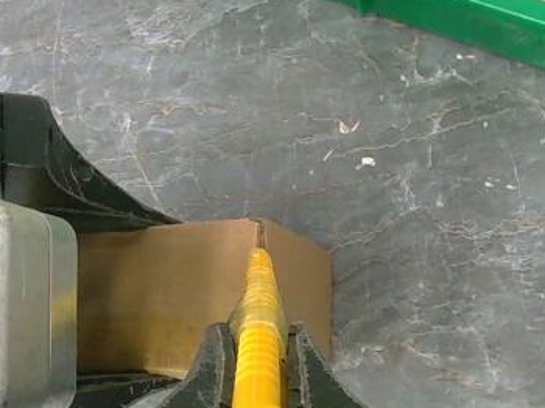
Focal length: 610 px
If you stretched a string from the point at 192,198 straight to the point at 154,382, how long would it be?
15.6 centimetres or so.
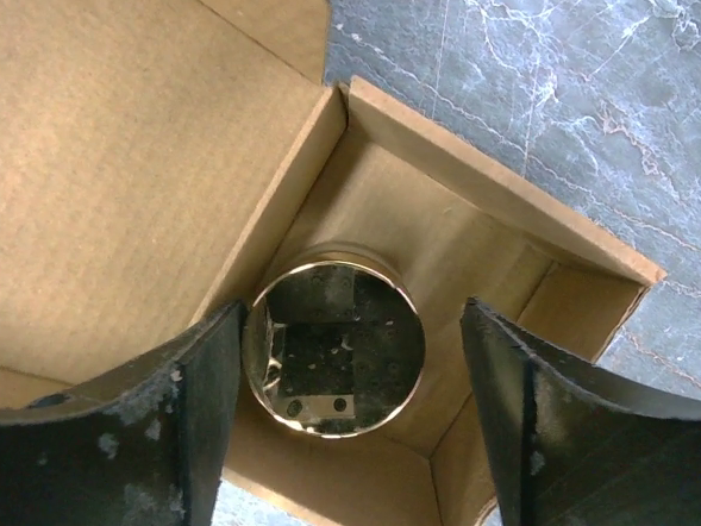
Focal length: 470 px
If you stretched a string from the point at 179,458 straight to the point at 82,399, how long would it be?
2.6 centimetres or so.
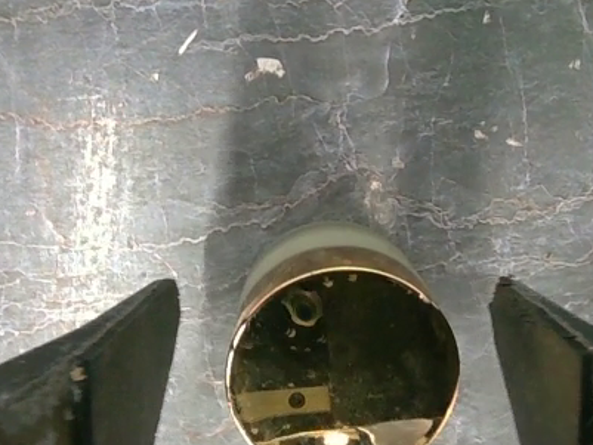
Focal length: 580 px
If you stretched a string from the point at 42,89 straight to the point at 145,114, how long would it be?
2.9 centimetres or so.
